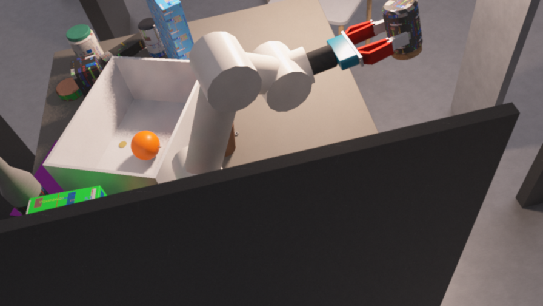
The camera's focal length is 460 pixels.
* **the point at column 11, row 239 depth (from camera):** 0.59 m
* **depth reading for the box at column 172, row 27:** 1.31 m
* **distance between the box at column 172, row 27 and the point at column 171, row 171:** 0.44 m
